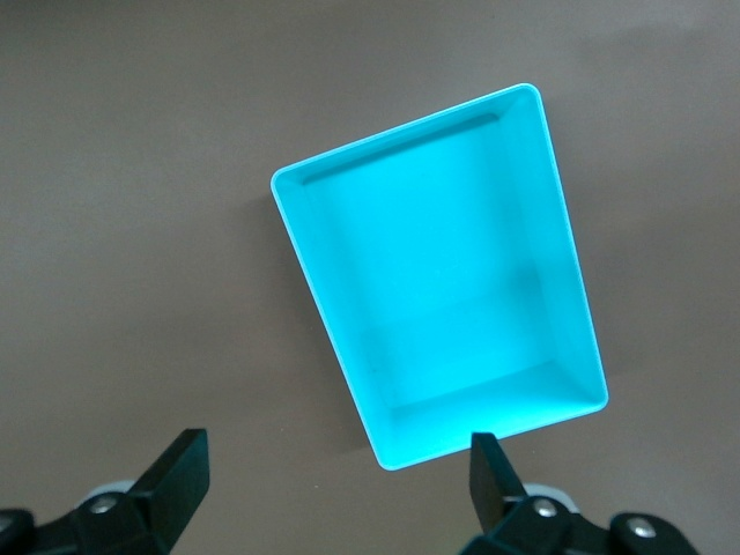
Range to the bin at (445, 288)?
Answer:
0.514 m
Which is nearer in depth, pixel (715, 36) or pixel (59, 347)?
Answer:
pixel (715, 36)
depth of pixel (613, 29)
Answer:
0.453 m
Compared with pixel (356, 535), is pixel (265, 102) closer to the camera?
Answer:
yes
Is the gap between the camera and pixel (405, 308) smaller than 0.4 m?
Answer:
no
